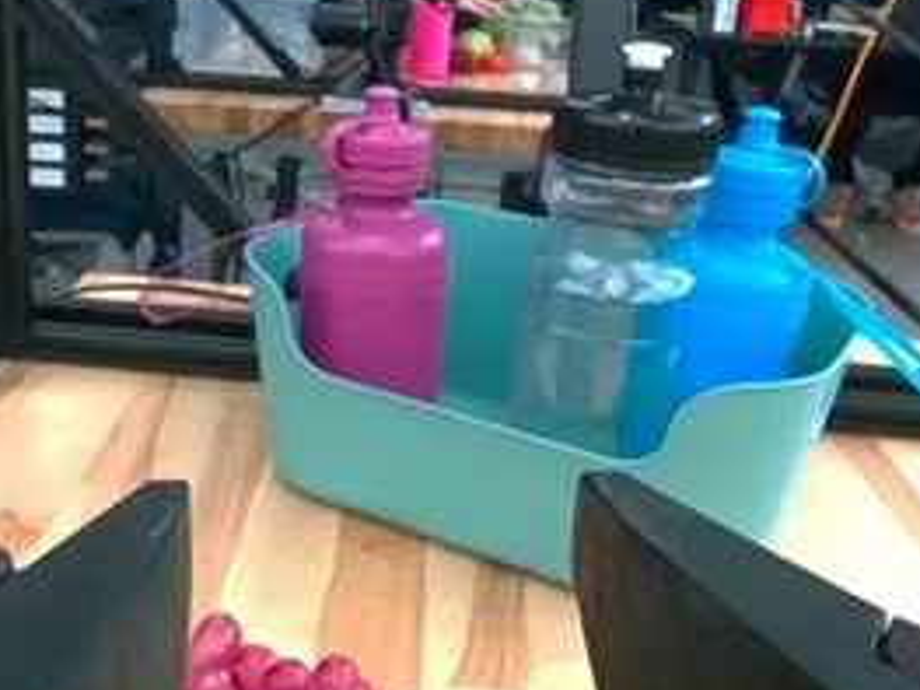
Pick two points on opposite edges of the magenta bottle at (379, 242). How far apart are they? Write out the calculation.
Physical size ~ 6.9 cm
Endpoints: (302, 238), (448, 247)
Size in pixels = sqrt((448 - 302)**2 + (247 - 238)**2) = 146 px
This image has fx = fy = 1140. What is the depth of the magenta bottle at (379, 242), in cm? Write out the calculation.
Distance = focal length * physical size / size in pixels = 1140 * 6.9 / 146 = 53.9 cm
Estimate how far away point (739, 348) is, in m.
0.504
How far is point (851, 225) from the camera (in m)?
4.219
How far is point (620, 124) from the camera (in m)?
0.447
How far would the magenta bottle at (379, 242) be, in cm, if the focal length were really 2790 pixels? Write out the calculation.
Distance = focal length * physical size / size in pixels = 2790 * 6.9 / 146 = 131.9 cm
